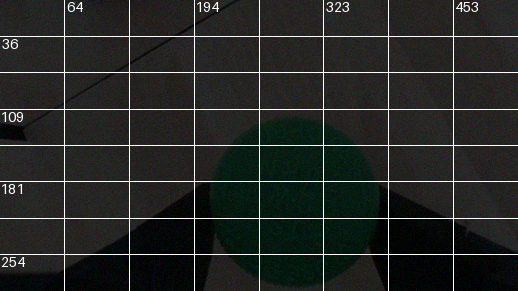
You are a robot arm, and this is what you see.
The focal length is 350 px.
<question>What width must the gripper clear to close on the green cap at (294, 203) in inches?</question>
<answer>1.7</answer>
